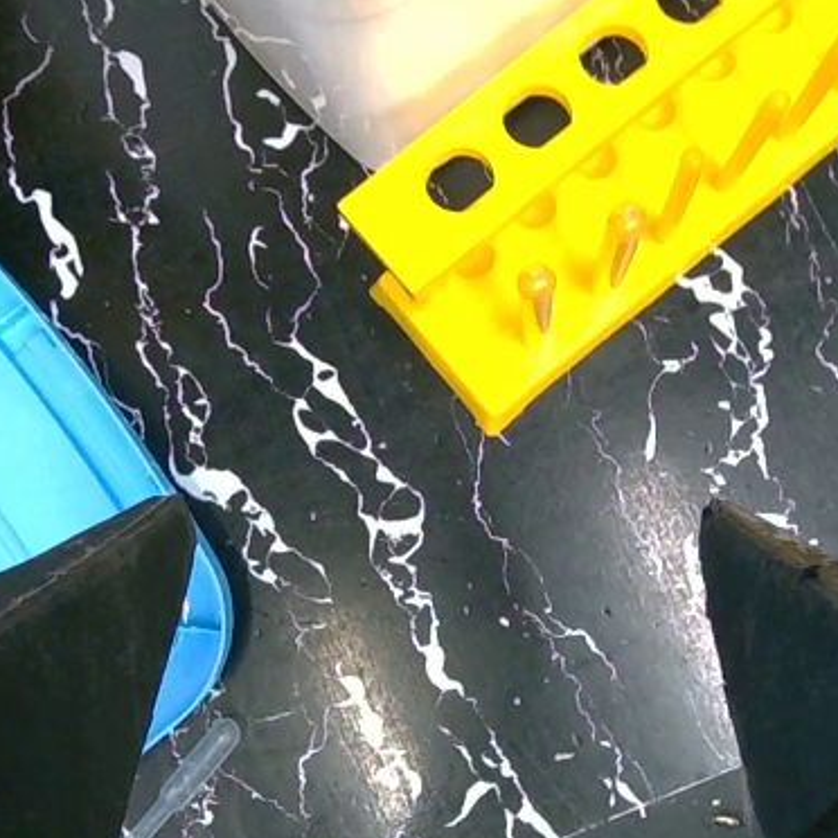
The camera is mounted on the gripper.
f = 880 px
**Which way, right or left, must a person slide the yellow tube rack at x=631, y=107 in this image to put it in line with the gripper?**
Left.

**Does 8.3 inches of forward motion undershoot the yellow tube rack at x=631, y=107, in terms of where the gripper's fingertips end up?**
No.

